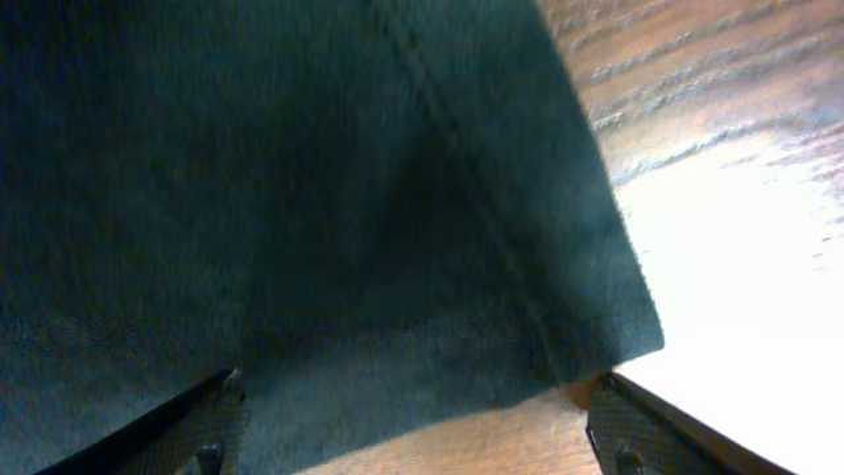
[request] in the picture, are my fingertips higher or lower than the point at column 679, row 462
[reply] Higher
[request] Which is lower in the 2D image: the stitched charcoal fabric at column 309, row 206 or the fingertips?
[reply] The fingertips
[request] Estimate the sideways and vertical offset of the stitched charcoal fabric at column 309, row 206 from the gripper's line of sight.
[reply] Left 22 mm; up 41 mm
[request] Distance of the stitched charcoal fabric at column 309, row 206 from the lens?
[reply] Around 86 mm
